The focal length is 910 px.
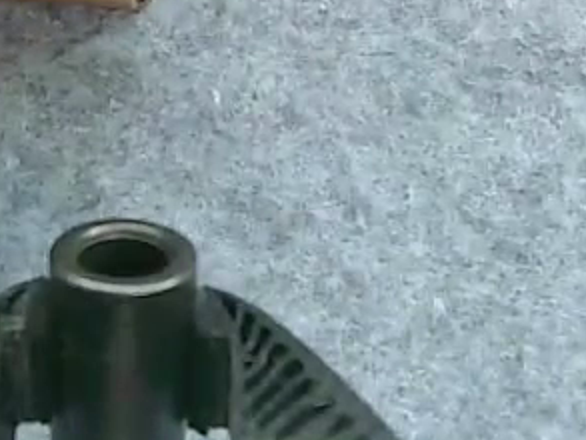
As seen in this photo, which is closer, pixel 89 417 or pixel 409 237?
pixel 89 417

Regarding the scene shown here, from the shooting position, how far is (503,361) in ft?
0.60

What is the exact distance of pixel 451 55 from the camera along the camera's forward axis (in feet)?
0.66

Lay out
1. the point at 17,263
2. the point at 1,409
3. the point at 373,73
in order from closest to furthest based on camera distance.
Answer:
the point at 1,409
the point at 17,263
the point at 373,73

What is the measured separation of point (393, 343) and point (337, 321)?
1.1 centimetres

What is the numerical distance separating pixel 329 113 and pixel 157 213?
43 millimetres

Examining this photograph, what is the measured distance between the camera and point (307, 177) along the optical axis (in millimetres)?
189

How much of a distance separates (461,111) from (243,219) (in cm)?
5.3

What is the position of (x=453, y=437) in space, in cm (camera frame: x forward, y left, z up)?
(17.7, -2.9, -4.0)

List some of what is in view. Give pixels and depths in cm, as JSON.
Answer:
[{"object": "black sleeve", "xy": [115, 367], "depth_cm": 11.4}]

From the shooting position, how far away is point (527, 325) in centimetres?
18.5

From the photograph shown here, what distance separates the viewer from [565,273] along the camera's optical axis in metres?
0.19

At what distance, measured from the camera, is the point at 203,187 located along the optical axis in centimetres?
18.5

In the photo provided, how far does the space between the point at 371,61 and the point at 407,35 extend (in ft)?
0.04

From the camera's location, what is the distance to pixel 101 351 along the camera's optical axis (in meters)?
0.11

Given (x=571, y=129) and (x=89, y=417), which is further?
(x=571, y=129)

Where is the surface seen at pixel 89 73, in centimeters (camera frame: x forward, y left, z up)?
(18.9, 4.3, 3.1)

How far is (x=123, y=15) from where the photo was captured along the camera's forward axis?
0.20 meters
